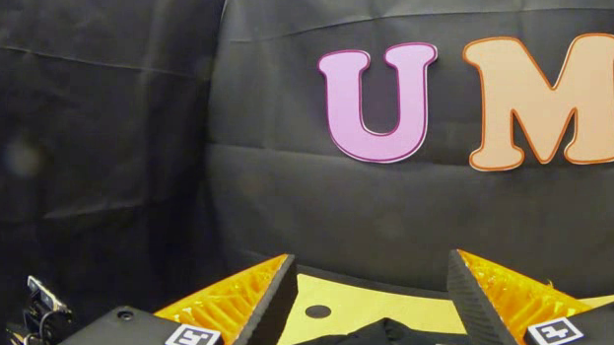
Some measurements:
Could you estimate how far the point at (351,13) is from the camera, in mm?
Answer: 714 millimeters
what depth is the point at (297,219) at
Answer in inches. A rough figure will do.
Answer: 35 inches
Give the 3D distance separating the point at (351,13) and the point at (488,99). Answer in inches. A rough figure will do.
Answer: 16 inches
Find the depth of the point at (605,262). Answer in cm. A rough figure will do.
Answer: 44 centimeters
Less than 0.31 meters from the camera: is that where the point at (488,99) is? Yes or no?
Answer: no
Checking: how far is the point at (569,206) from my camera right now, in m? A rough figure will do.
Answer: 0.49 meters
